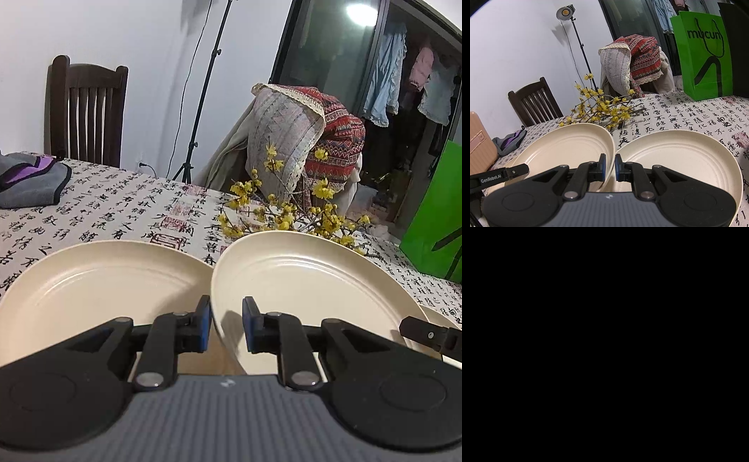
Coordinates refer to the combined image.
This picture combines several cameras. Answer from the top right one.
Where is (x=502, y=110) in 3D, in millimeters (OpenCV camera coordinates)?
(-660, -98, 585)

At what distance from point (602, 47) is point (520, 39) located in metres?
1.04

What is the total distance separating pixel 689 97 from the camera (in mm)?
366

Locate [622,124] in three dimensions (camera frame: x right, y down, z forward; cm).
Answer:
(3.3, -0.4, 34.3)

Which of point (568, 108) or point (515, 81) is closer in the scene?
point (515, 81)

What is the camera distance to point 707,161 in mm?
157

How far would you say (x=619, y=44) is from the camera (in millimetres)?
767

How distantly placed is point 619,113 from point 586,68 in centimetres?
141.9

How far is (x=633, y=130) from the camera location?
1.010 ft

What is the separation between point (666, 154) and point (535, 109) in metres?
0.93

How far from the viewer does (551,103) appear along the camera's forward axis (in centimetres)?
102.4

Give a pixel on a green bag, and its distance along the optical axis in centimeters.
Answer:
(705, 57), 25.8 centimeters

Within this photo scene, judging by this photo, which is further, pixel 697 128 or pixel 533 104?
pixel 533 104

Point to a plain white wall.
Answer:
(522,52)

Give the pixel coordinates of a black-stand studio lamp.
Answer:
[565, 12]

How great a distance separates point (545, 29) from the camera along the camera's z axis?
1.03 meters

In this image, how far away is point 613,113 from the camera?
32.4 cm

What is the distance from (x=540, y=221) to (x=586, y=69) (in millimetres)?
1696

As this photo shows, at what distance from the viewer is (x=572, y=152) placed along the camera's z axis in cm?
19.9

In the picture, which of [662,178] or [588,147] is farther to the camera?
[588,147]
